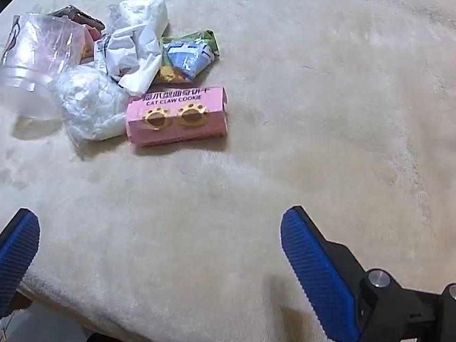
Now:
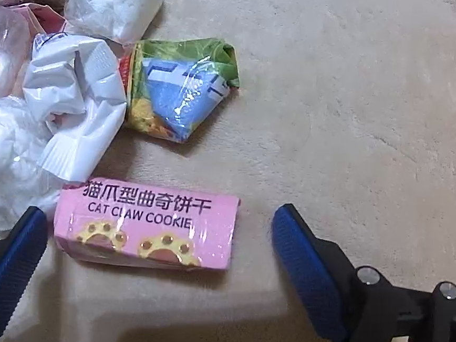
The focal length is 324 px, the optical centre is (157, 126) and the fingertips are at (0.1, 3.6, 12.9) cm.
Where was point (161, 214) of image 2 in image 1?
[186, 97]
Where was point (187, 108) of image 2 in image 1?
[191, 62]
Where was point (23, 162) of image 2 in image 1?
[104, 93]
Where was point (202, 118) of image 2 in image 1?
[200, 68]
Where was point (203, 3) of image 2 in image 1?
[193, 20]
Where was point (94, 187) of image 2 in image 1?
[148, 96]
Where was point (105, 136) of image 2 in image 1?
[152, 71]
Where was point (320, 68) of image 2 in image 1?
[266, 41]
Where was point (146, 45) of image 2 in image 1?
[164, 39]
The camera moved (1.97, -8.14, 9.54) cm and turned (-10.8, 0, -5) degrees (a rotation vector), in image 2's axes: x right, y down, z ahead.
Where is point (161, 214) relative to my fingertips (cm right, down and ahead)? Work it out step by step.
Match in image 1: (186, 97)
Lens distortion: small
Without the rotation = (186, 97) rotated by (10.8, 0, 5) degrees = (192, 36)
Shift in y = 36 - 214 = -178 px
Pixels from centre = 36 - 126 = -90 px
Depth = (focal length × move down - pixels from centre × move ahead) / shift = (324 × (-8.14) - (-90) × 9.54) / (-178) = (-2637.36 - (-858.6)) / (-178) = -1778.76 / (-178) = 10.0 cm
Right of the camera = (x - centre x) × depth / focal length = (161 - 157) × 10.0 / 324 = 0.1 cm
Down from the camera = (y - centre y) × depth / focal length = (214 - 126) × 10.0 / 324 = 2.7 cm
From the fingertips = (right, down, depth) - fingertips = (0.1, 2.7, 10.0) - (0.1, 3.6, 12.9) = (0.0, -0.9, -2.9) cm
Is that point where the fingertips would close? maybe
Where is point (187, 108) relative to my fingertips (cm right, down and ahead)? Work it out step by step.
Match in image 1: (191, 62)
Lens distortion: small
Without the rotation = (191, 62) rotated by (10.8, 0, 5) degrees = (201, -1)
Shift in y = -1 - 108 = -109 px
Pixels from centre = -1 - 126 = -127 px
Depth = (focal length × move down - pixels from centre × move ahead) / shift = (324 × (-8.14) - (-127) × 9.54) / (-109) = (-2637.36 - (-1211.58)) / (-109) = -1425.78 / (-109) = 13.1 cm
Right of the camera = (x - centre x) × depth / focal length = (187 - 157) × 13.1 / 324 = 1.2 cm
Down from the camera = (y - centre y) × depth / focal length = (108 - 126) × 13.1 / 324 = -0.7 cm
From the fingertips = (right, down, depth) - fingertips = (1.2, -0.7, 13.1) - (0.1, 3.6, 12.9) = (1.1, -4.3, 0.2) cm
Is that point where the fingertips would close? no
